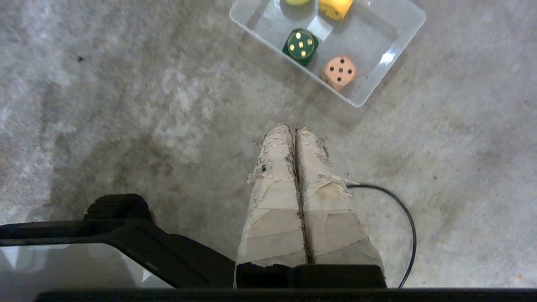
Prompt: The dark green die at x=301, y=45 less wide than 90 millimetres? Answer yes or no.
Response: yes

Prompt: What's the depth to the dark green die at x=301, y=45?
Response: 45.2 centimetres

